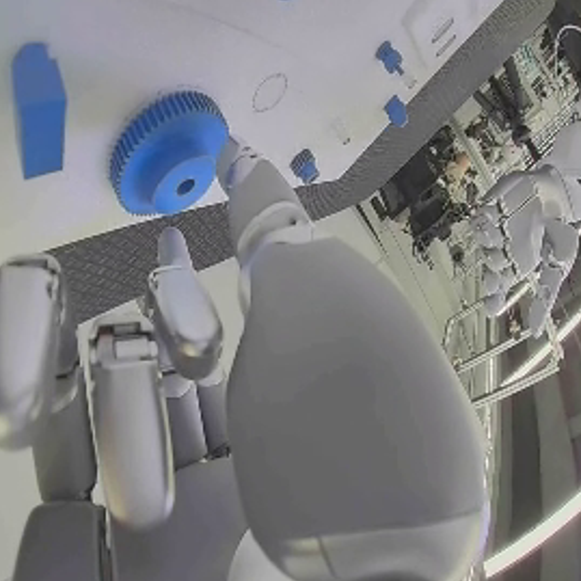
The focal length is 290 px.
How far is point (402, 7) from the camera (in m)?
0.14
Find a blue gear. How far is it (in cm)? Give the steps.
Position in the image: (169, 152)
Edges: (147, 215), (186, 92)
Apparent size = sqrt((186 - 147)^2 + (215 - 92)^2) = 129 px
True size ≈ 5.2 cm
Distance from the camera = focal length * true size / apparent size = 290 * 5.2 / 129 = 11.7 cm
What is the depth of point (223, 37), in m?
0.10
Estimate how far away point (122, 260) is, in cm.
19.8
